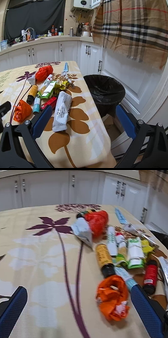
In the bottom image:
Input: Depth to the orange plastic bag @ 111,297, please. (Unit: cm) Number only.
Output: 14.4
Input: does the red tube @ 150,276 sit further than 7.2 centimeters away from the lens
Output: Yes.
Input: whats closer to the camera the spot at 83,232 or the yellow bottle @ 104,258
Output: yellow bottle @ 104,258
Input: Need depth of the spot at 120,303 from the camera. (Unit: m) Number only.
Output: 0.138
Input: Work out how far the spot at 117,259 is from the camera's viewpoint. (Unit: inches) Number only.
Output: 8.6
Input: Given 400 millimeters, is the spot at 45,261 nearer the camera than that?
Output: Yes.
